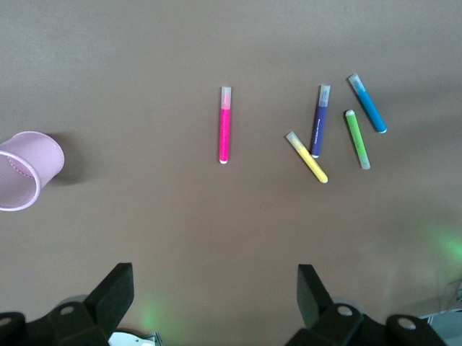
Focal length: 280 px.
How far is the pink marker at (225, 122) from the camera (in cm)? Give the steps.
Real span ≈ 13.1 cm
Opposite edges: (223, 163), (227, 87)
Apparent span = √((227 - 223)² + (163 - 87)²) = 76 px
Distance = focal length × real span / apparent span = 280 × 13.1 / 76 = 48.3 cm
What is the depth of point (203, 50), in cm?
42.8
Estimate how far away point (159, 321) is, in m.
0.661
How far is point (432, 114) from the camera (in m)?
0.542
